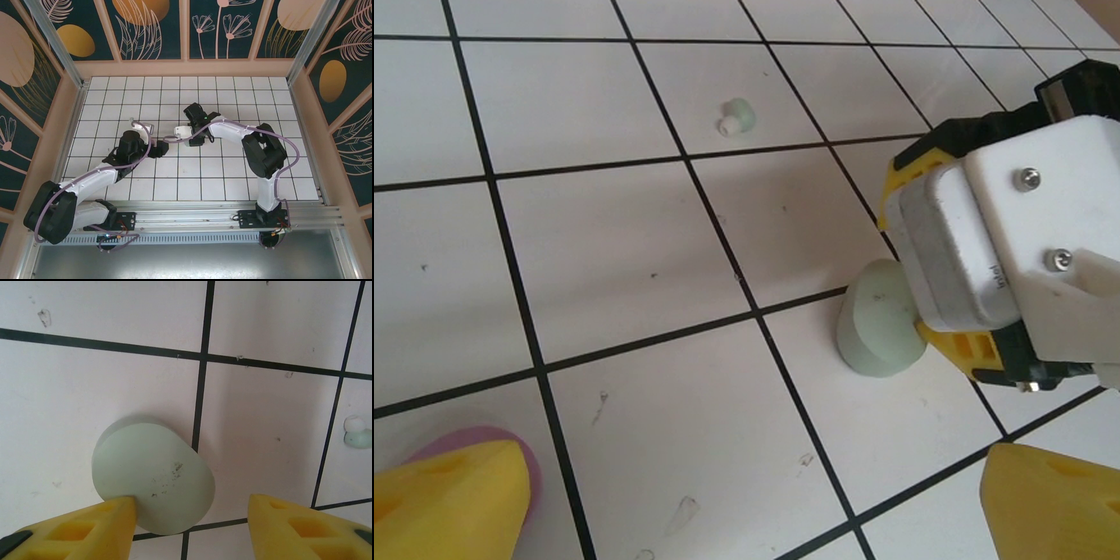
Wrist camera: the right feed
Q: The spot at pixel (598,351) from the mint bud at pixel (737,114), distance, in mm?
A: About 165mm, straight-line.
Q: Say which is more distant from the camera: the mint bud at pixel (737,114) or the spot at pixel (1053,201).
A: It's the mint bud at pixel (737,114).
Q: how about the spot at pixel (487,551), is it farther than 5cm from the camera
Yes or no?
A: yes
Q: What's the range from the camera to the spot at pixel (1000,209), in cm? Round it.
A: 12cm, roughly.
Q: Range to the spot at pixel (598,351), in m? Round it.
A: That's 0.21m.
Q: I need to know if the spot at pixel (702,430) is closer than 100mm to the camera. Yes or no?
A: no
